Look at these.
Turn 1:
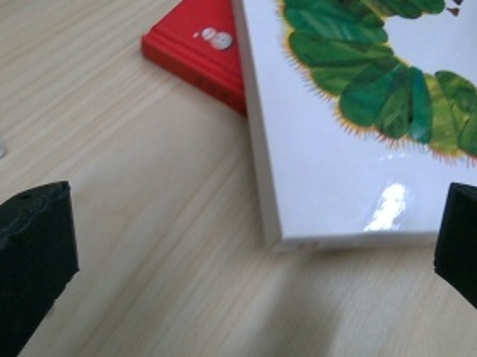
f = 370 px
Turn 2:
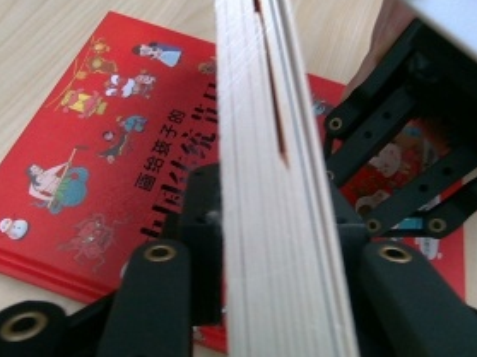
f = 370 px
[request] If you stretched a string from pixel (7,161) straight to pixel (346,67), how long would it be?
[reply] Around 22.4 cm.
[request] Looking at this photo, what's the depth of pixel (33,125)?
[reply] The depth is 19.7 cm.
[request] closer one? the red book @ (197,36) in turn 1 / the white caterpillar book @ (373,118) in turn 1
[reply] The white caterpillar book is nearer the lens.
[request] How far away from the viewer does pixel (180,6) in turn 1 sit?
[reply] It's about 16.3 cm away.
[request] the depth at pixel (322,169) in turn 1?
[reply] Looks like 12.0 cm.
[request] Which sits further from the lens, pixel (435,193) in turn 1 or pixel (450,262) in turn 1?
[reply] The farther one is pixel (435,193) in turn 1.
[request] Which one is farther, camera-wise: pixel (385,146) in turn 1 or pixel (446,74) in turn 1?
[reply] It would be pixel (446,74) in turn 1.
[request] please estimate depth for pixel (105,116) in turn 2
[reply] Depth: 20.7 cm.
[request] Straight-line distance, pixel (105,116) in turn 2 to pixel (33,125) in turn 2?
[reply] About 3.8 cm apart.
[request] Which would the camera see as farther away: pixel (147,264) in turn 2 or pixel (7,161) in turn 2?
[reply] Looks like pixel (7,161) in turn 2.
